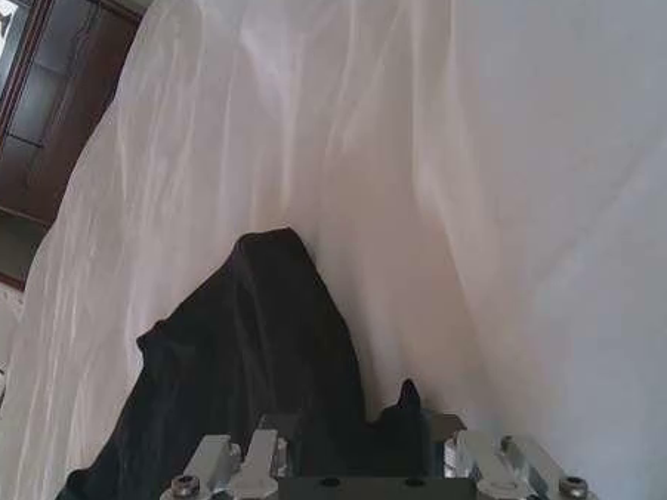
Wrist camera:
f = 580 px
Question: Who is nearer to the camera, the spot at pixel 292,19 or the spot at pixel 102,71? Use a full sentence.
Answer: Of the spot at pixel 102,71 and the spot at pixel 292,19, the one nearer the lens is the spot at pixel 292,19.

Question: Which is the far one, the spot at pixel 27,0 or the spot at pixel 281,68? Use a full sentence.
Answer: Looking at the spot at pixel 27,0 and the spot at pixel 281,68, the one further back is the spot at pixel 27,0.

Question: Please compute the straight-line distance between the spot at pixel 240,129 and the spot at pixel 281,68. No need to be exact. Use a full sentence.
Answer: The 3D distance between the spot at pixel 240,129 and the spot at pixel 281,68 comes to 66 mm.

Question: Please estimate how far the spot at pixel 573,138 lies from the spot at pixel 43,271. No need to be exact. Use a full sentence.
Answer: The direct distance between the spot at pixel 573,138 and the spot at pixel 43,271 works out to 1336 mm.

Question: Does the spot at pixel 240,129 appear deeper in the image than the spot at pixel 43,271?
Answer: Nope.

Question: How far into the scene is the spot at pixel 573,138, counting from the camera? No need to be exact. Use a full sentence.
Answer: In this image, the depth of the spot at pixel 573,138 is roughly 194 mm.

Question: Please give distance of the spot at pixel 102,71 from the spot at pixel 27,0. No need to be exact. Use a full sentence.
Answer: The segment joining the spot at pixel 102,71 and the spot at pixel 27,0 has a length of 593 mm.

